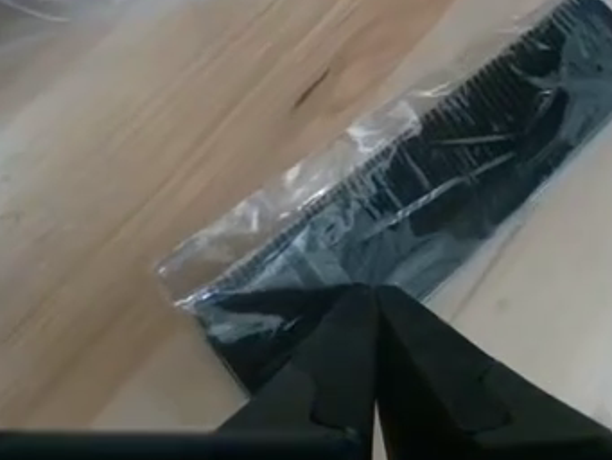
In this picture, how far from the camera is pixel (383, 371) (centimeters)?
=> Somewhere near 8.8 cm.
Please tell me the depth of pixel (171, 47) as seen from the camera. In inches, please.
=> Maybe 4.3 in.
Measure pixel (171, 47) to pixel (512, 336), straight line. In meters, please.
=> The distance is about 0.094 m.
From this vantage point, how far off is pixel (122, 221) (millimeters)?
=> I'd say 104 mm.
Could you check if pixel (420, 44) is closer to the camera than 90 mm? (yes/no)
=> no
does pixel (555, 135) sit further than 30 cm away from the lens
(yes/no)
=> no
